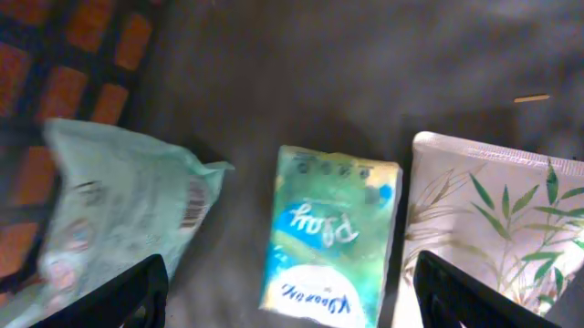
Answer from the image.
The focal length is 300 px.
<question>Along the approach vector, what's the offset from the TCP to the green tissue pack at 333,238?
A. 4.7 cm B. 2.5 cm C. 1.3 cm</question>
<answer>B</answer>
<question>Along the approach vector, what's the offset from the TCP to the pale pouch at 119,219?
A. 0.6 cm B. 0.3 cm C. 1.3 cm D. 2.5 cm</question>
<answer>D</answer>
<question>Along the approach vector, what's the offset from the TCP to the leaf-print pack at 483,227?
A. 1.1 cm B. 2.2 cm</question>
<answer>B</answer>
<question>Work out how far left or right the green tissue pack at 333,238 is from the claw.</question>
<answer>Right: 1.7 cm</answer>
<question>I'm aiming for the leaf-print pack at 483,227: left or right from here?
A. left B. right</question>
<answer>B</answer>
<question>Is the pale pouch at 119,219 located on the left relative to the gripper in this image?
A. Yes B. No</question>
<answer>A</answer>
